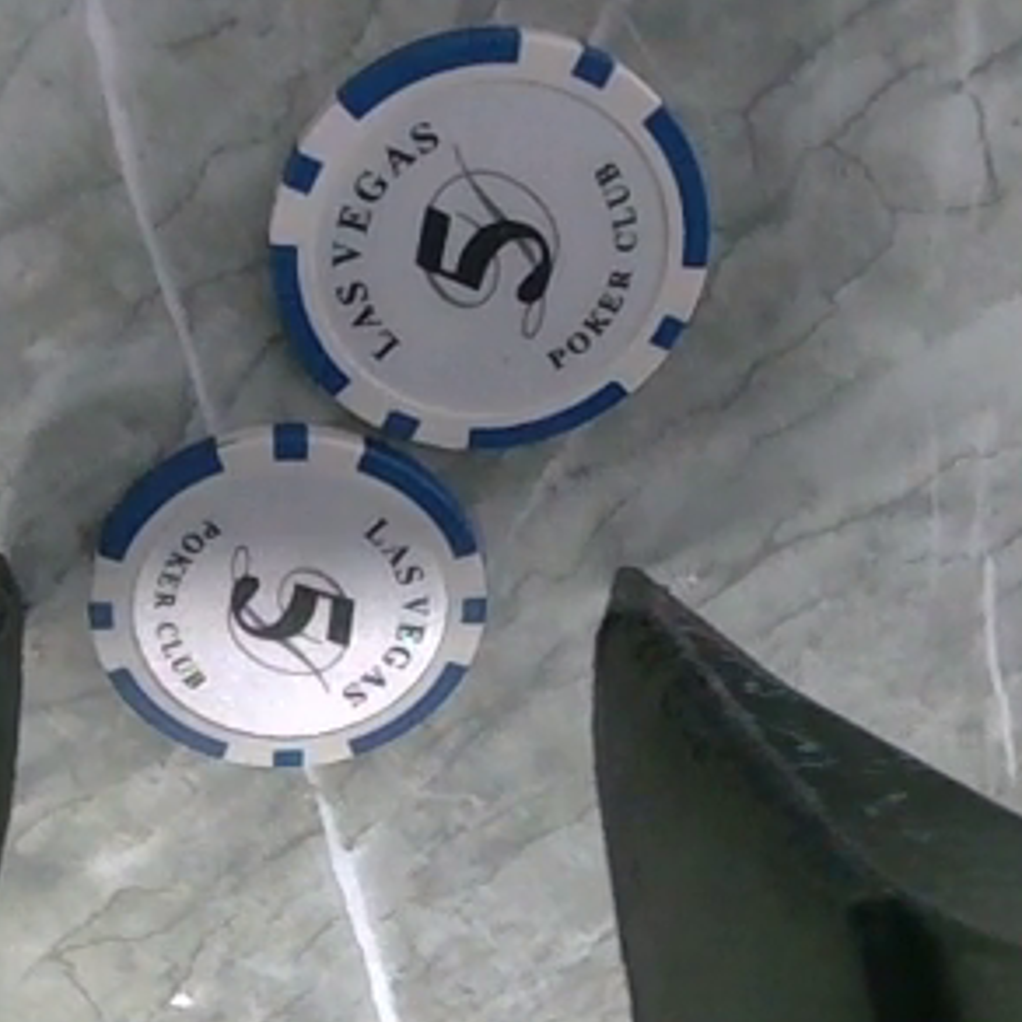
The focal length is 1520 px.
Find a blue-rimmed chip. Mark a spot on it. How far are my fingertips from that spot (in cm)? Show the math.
Where the fingertips would meet: pixel (308, 589), depth ≈ 14.9 cm
Blue-rimmed chip: pixel (285, 614), depth ≈ 15.4 cm
Ahead = object depth - fingertip depth = 15.4 - 14.9 = 0.5 cm
Right of the fingertips ≈ -0.3 cm
Down from the fingertips ≈ 0.3 cm
Straight-line distance = sqrt(ahead^2 + right^2 + down^2) = sqrt(0.5^2 + (-0.3)^2 + 0.3^2) = 0.7 cm
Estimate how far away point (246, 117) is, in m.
0.132
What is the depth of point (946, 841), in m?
0.081
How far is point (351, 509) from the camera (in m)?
0.149
